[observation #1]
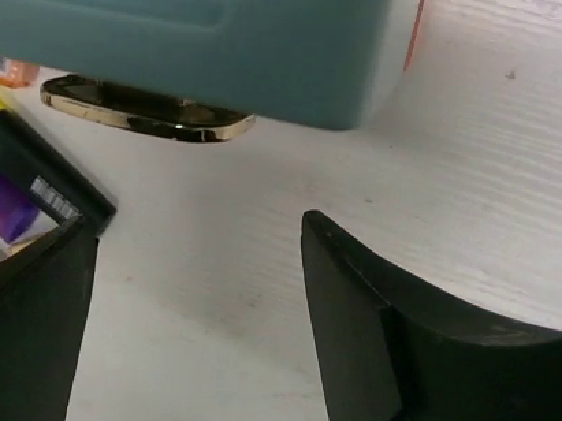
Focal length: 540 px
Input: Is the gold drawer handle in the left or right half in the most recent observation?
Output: left
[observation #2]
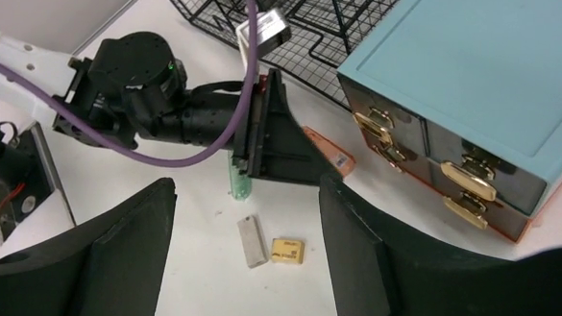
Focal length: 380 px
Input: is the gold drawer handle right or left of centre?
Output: right
